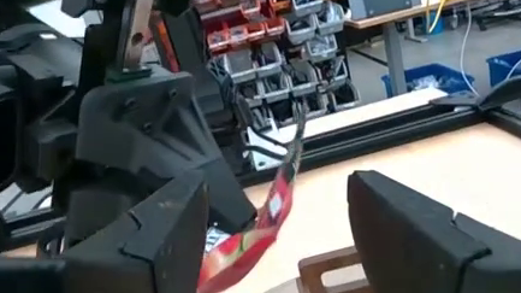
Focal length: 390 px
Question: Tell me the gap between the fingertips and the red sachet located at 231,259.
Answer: approx 3.6 cm

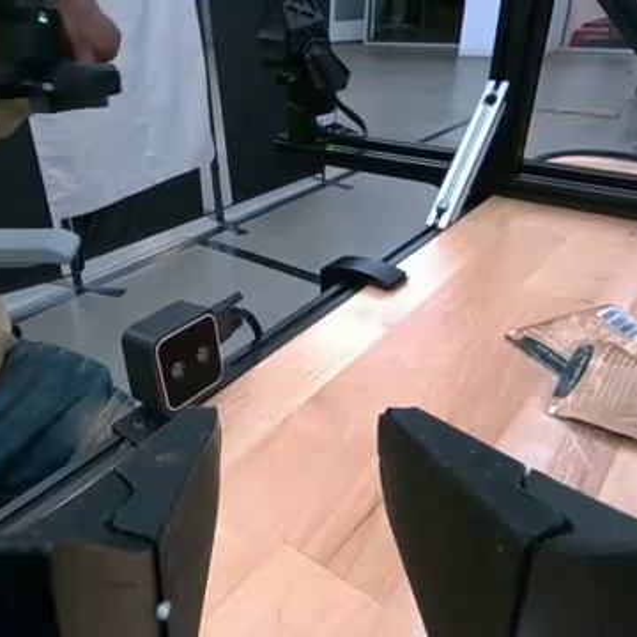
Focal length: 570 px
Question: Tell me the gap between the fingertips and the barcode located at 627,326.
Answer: approx 33.4 cm

